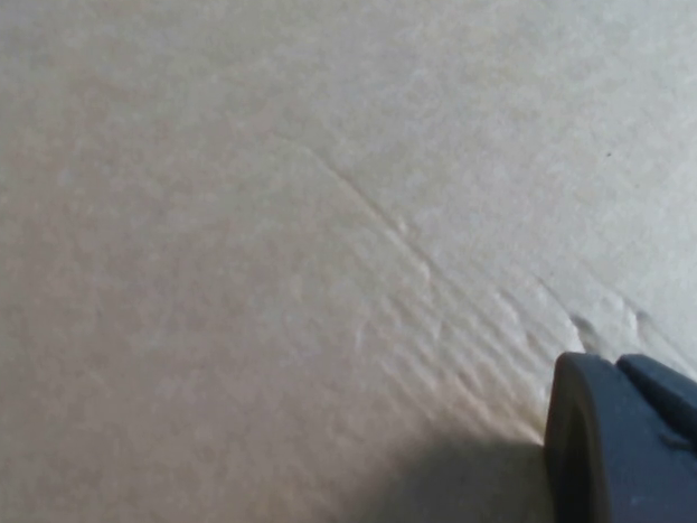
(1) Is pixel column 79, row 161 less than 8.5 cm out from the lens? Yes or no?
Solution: No
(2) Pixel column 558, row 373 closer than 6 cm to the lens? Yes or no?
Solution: No
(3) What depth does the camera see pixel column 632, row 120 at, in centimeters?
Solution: Roughly 16.5 cm
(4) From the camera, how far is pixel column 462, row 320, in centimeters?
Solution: Roughly 13.0 cm
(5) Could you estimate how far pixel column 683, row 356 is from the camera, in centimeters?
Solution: Roughly 13.7 cm
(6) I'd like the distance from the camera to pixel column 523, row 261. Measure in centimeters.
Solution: Roughly 13.9 cm
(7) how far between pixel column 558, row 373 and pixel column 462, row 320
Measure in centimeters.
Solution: Roughly 2.2 cm
